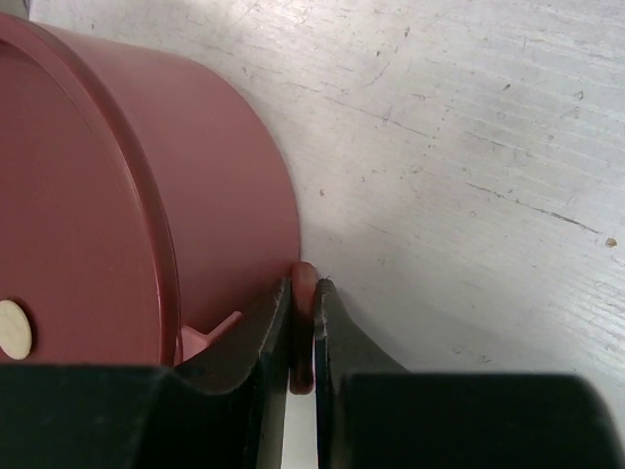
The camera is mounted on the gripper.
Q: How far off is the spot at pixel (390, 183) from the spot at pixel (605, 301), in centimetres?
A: 7.2 cm
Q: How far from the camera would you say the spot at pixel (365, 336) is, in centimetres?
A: 9.5 cm
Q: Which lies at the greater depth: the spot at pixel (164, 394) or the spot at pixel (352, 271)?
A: the spot at pixel (352, 271)
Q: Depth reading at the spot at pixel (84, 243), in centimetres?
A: 12.8 cm
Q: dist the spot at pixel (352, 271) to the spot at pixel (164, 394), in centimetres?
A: 12.2 cm
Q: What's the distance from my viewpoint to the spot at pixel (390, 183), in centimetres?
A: 14.6 cm
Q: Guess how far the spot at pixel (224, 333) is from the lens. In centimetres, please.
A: 9.8 cm
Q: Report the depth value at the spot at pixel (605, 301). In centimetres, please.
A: 12.3 cm
